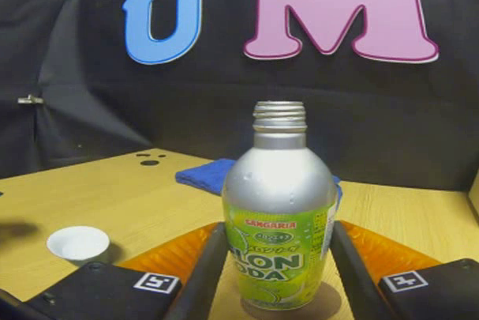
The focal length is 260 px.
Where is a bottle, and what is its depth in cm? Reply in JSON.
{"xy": [278, 193], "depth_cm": 11.2}
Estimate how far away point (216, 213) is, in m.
0.347
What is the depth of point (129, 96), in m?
0.645
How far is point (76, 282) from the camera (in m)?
0.060
